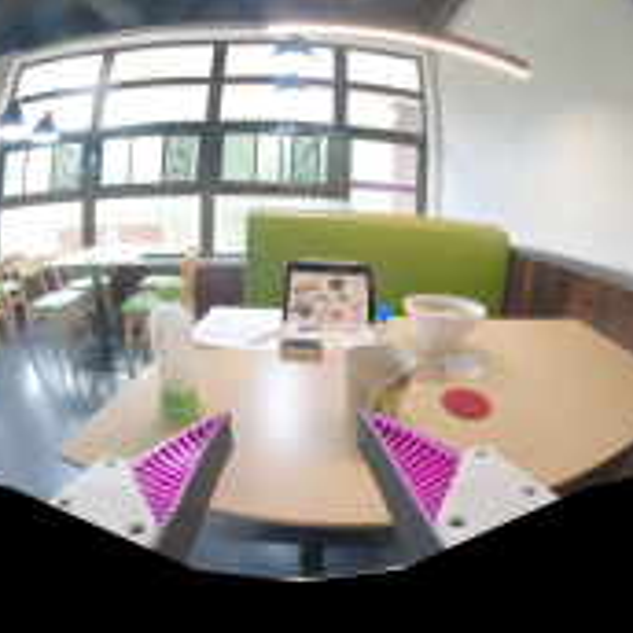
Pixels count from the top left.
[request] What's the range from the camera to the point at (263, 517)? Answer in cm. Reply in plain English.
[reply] It's 27 centimeters away.
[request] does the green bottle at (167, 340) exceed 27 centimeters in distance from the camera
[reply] Yep
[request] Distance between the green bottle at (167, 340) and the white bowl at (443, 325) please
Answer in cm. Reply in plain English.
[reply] It's about 53 centimeters.
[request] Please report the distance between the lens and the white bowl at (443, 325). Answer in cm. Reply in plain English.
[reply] Roughly 65 centimeters from the viewpoint.
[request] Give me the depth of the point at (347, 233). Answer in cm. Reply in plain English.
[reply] It's roughly 140 centimeters from the lens.
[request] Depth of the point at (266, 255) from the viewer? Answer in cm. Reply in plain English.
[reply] The depth is 140 centimeters.
